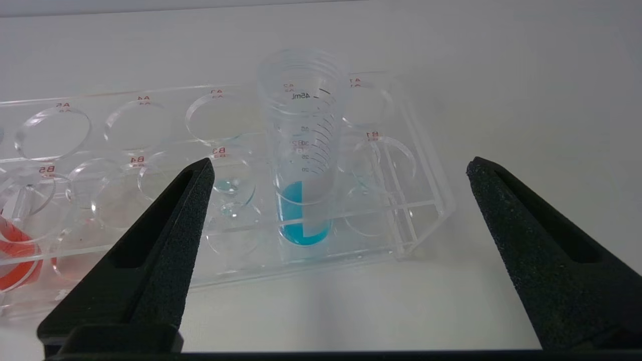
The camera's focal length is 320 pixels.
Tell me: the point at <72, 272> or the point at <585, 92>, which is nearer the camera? The closer one is the point at <72, 272>.
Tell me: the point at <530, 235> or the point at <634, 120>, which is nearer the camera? The closer one is the point at <530, 235>.
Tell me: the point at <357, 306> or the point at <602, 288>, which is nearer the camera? The closer one is the point at <602, 288>.
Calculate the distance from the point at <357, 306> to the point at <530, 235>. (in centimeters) That's roughly 13.4 centimeters.
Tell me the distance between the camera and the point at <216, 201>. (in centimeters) Depth: 21.8 centimeters.
